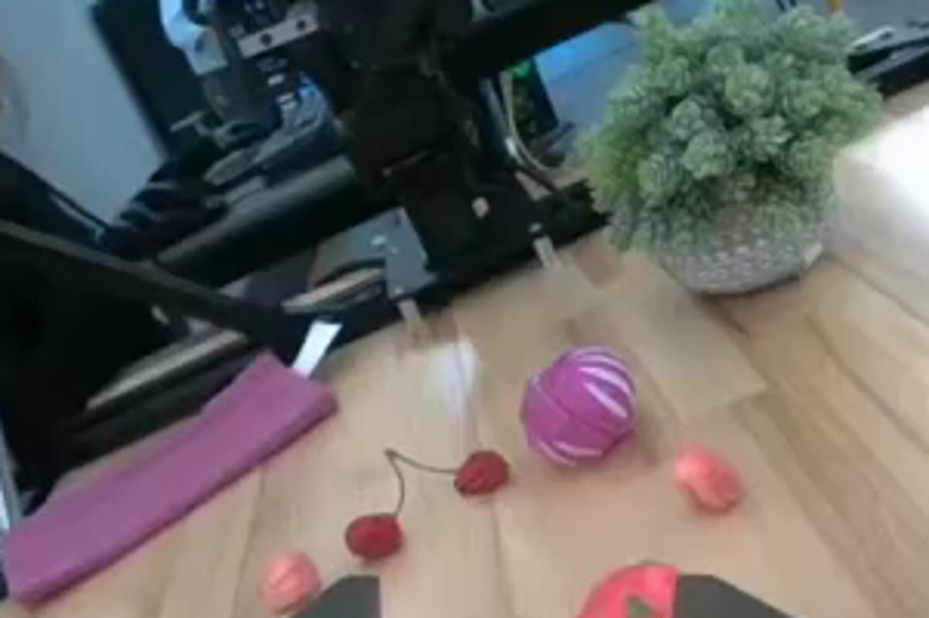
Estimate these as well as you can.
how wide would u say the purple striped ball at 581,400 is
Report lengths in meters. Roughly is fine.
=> The real width of the purple striped ball at 581,400 is roughly 0.05m.
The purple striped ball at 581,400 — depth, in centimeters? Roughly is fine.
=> The range from the camera to the purple striped ball at 581,400 is 44cm.
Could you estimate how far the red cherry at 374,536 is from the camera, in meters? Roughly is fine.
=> The red cherry at 374,536 is at a depth of 0.46m.
